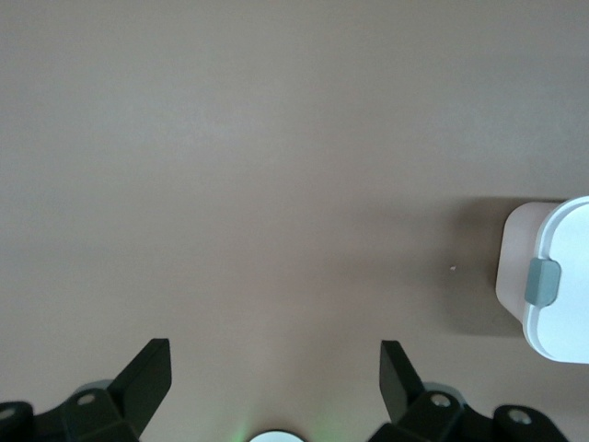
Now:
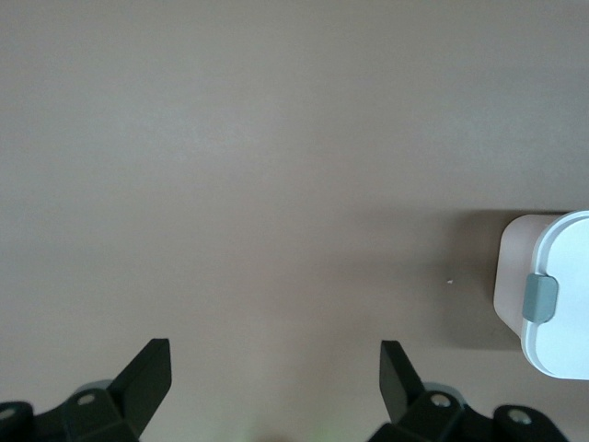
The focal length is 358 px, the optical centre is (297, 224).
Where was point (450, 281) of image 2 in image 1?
[453, 267]
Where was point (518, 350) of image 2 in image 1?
[520, 336]
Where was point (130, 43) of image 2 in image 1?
[138, 26]
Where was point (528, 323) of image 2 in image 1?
[530, 307]
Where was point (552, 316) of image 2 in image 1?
[554, 299]
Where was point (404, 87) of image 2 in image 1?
[411, 74]
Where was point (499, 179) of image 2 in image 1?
[503, 166]
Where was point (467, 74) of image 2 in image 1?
[473, 61]
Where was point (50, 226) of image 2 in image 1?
[57, 208]
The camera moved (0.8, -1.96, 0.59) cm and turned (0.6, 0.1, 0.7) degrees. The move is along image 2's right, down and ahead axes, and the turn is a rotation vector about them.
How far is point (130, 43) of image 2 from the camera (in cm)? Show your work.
Same point in image 1: (138, 26)
Lens distortion: small
With the camera's turn undone = (138, 26) rotated by (-0.6, -0.1, -0.7) degrees = (136, 33)
Parallax in y = 33 − 43 = -10 px
Pixels from centre = 33 − 224 = -191 px
Depth = (focal length × move down − pixels from centre × move ahead) / parallax = (358 × (-1.96) − (-191) × 0.59) / (-10) = (-701.68 − (-112.69)) / (-10) = -588.99 / (-10) = 58.9 cm
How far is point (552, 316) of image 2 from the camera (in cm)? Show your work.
Same point in image 1: (554, 299)
Lens distortion: small
With the camera's turn undone = (554, 299) rotated by (-0.6, -0.1, -0.7) degrees = (555, 300)
Parallax in y = 300 − 316 = -16 px
Pixels from centre = 300 − 224 = 76 px
Depth = (focal length × move down − pixels from centre × move ahead) / parallax = (358 × (-1.96) − 76 × 0.59) / (-16) = (-701.68 − 44.84) / (-16) = -746.52 / (-16) = 46.7 cm
